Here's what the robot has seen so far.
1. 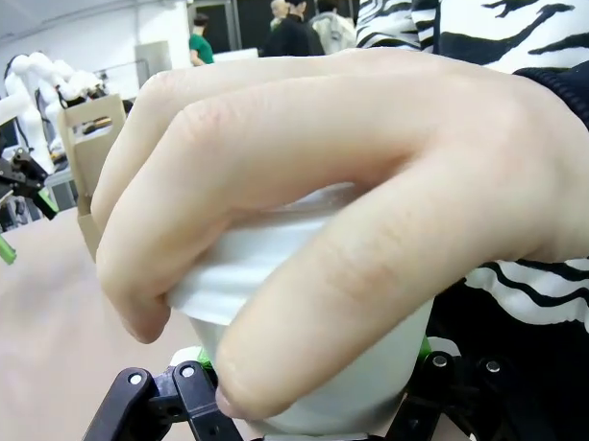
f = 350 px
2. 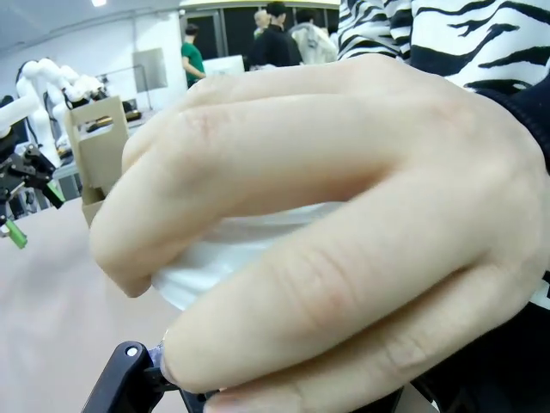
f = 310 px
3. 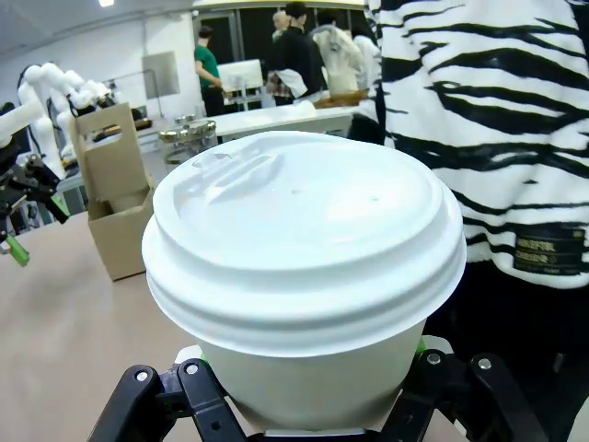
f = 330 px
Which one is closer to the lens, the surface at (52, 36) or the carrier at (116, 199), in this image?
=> The carrier at (116, 199)
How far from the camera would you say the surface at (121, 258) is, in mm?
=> 412 millimeters
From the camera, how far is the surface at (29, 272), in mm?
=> 459 millimeters
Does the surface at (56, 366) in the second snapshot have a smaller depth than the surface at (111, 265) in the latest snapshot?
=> Yes
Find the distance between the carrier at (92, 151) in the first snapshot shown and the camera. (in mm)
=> 426 millimeters
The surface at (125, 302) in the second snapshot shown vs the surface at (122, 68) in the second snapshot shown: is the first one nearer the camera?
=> Yes
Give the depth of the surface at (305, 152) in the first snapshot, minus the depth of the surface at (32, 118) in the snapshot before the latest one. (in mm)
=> -1411 millimeters
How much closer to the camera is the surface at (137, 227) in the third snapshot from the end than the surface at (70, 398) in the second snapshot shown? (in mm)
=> 130 millimeters
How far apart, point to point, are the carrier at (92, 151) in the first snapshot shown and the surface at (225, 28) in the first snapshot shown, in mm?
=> 6285 millimeters
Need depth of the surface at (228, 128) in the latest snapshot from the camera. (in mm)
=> 1436 millimeters
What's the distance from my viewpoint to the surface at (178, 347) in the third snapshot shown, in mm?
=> 302 millimeters
